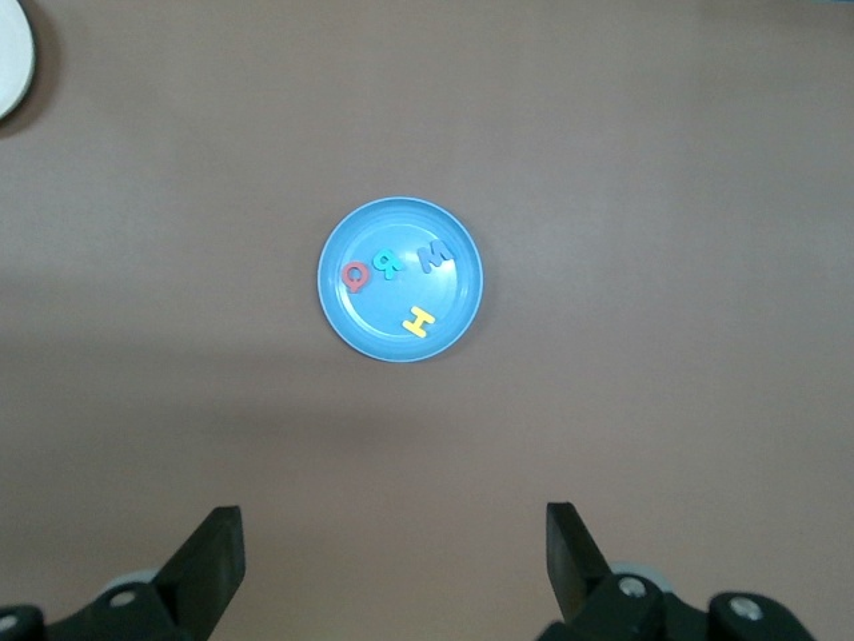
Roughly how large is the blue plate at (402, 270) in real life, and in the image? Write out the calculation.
Physical size ≈ 19.6 cm
Opposite edges: (400, 196), (400, 361)
Apparent size = 361 - 196 = 165 px
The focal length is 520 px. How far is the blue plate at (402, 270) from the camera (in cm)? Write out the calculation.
Distance from the camera = focal length × physical size / apparent size = 520 × 19.6 / 165 = 61.8 cm
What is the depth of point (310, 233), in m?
0.638
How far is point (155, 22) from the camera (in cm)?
62.1
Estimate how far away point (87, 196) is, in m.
0.635
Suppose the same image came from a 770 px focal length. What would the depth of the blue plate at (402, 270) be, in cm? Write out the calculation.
Distance from the camera = focal length × physical size / apparent size = 770 × 19.6 / 165 = 91.5 cm
